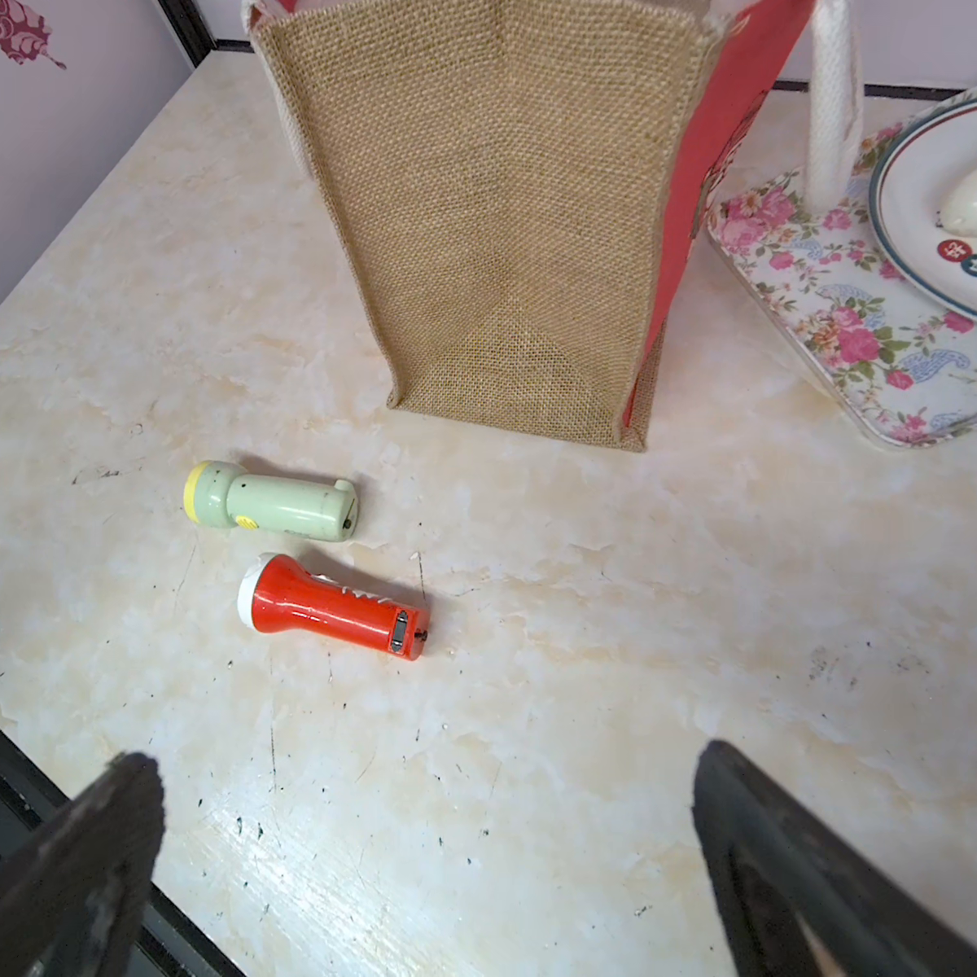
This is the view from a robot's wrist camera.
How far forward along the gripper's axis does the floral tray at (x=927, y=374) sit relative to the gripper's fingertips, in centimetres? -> 27
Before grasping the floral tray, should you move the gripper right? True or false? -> True
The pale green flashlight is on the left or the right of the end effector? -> left
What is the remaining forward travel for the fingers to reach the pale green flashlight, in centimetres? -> 27
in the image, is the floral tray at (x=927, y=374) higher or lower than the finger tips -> Higher
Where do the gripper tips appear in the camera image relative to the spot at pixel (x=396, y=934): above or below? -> Above
